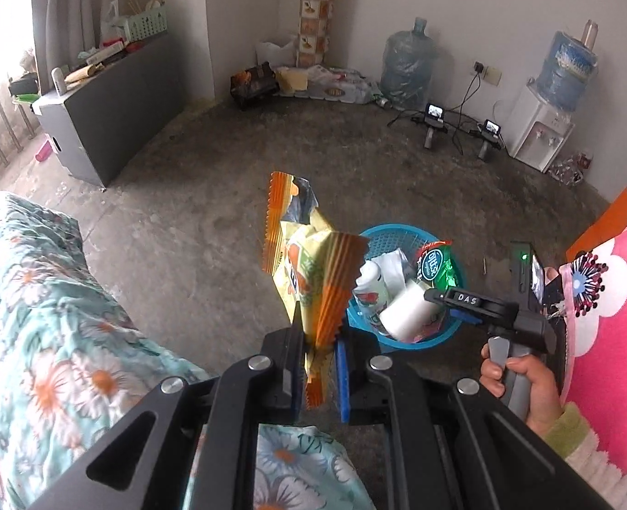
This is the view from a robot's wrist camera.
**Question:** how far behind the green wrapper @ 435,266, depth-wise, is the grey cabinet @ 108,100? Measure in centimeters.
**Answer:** 21.1

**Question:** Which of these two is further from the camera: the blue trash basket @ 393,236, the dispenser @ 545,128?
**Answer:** dispenser

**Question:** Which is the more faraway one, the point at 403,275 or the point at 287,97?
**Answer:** point at 287,97

